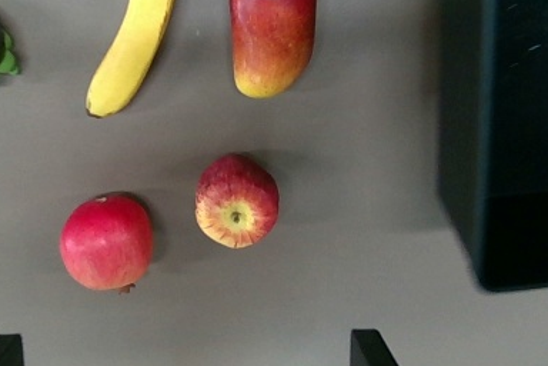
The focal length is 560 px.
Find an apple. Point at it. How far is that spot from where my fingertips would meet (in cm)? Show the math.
Where the fingertips would meet: pixel (190, 344), depth ≈ 16.4 cm
Apple: pixel (236, 192), depth ≈ 42.9 cm
Forward = object depth - fingertip depth = 42.9 - 16.4 = 26.5 cm
Right of the fingertips ≈ 1.8 cm
Down from the fingertips ≈ -1.8 cm
Total distance = sqrt(forward^2 + right^2 + down^2) = sqrt(26.5^2 + 1.8^2 + (-1.8)^2) = 26.6 cm
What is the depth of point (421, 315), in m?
0.534
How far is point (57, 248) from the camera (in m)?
0.515
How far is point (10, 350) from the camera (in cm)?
14.0
